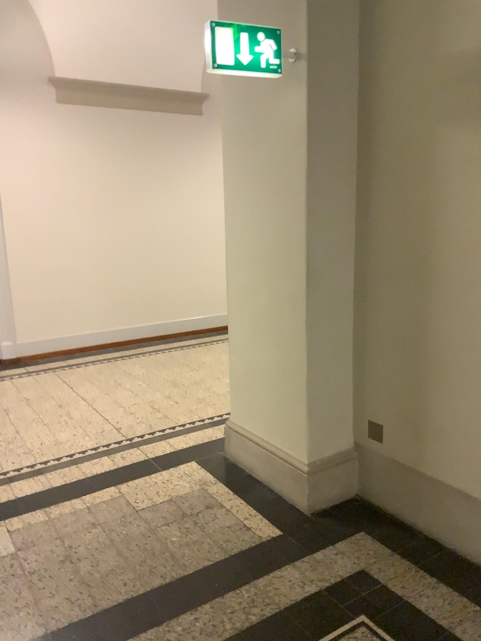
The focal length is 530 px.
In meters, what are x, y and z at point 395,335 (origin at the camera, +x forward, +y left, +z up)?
(2.59, -0.76, -0.11)

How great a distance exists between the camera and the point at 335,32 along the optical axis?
97.4 inches

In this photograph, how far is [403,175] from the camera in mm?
2414

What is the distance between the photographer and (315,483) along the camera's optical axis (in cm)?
274

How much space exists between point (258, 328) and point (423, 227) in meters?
1.08

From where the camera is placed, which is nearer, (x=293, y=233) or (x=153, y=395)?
(x=293, y=233)

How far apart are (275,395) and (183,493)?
751 mm

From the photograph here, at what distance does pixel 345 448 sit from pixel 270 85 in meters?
1.95

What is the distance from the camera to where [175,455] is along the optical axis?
3.43 meters

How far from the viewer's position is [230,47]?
2320 mm

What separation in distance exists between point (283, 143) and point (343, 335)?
1.02 meters

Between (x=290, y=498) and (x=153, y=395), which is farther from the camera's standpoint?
(x=153, y=395)

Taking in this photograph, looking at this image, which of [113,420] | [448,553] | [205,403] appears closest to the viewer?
[448,553]

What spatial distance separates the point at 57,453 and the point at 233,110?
2.43m

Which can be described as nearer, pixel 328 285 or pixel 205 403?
pixel 328 285

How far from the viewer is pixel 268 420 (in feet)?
10.0

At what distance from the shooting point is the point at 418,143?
232 cm

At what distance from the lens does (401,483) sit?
8.72ft

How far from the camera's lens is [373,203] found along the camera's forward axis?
2.59 m

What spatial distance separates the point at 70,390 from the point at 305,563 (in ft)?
9.62

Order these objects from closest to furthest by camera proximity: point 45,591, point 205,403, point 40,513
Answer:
1. point 45,591
2. point 40,513
3. point 205,403

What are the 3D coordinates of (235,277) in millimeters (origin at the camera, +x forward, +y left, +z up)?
(3082, 23, 207)

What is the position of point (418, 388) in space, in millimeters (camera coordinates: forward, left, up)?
(2520, -851, -355)
